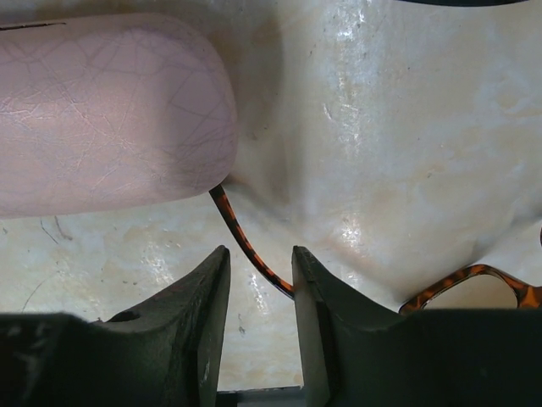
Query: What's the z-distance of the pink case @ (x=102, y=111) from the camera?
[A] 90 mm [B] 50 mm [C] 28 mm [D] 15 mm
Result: A
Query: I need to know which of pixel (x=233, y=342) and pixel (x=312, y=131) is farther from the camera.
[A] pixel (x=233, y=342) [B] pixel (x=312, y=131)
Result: A
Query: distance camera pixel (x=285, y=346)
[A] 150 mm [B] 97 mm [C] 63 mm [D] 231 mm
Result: D
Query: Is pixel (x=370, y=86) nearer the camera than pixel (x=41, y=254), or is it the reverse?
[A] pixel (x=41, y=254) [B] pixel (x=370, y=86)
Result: B
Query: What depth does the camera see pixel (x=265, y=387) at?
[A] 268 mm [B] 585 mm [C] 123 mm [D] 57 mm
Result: A
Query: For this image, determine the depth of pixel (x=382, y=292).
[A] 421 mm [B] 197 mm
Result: B
